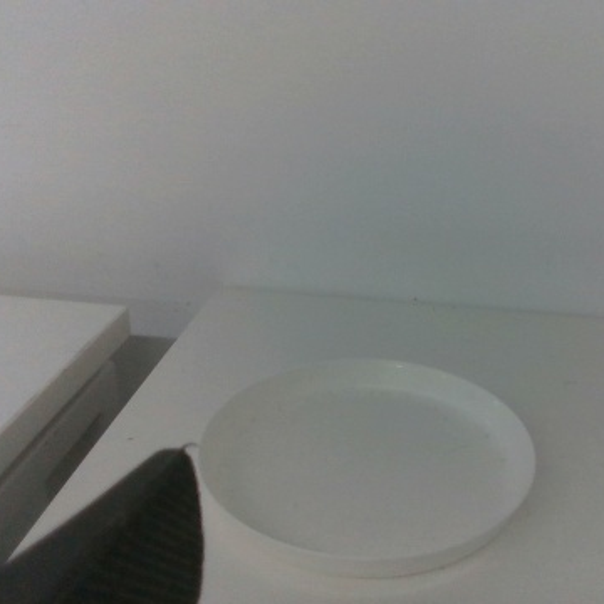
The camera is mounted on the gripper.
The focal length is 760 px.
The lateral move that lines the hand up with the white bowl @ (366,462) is 0.028 m left.
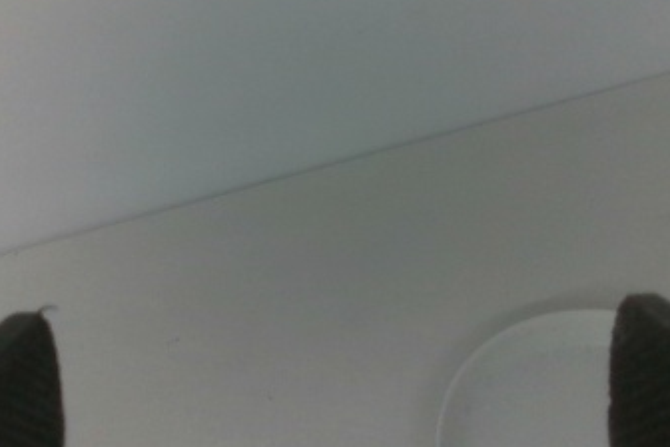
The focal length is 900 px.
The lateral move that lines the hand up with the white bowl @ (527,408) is 0.118 m right.
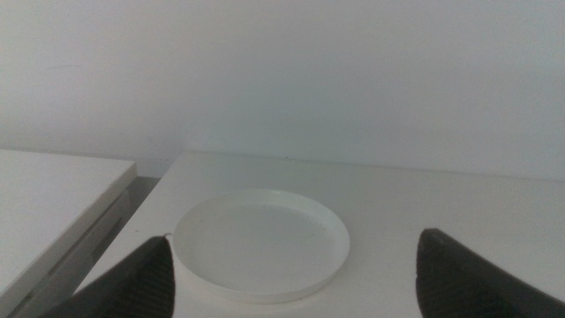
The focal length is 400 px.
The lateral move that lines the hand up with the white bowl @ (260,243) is 0.028 m left.
